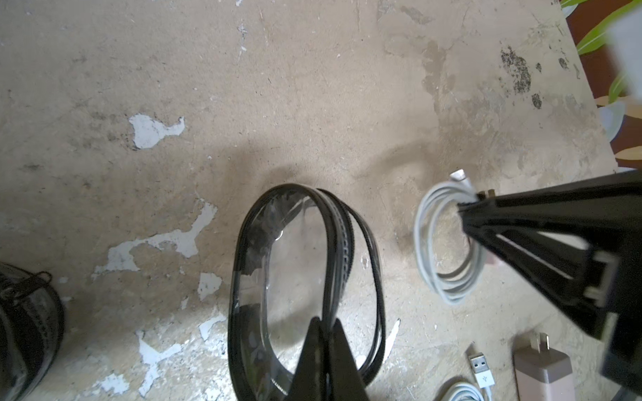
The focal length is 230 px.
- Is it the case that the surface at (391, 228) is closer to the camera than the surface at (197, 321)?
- No.
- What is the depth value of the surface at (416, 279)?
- 7.8 in.
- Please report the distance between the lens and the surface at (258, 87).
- 6.9 in.
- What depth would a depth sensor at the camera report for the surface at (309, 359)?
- 2.8 in.
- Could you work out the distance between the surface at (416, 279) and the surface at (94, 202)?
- 9.0 in.
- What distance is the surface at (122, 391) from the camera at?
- 5.1 in.
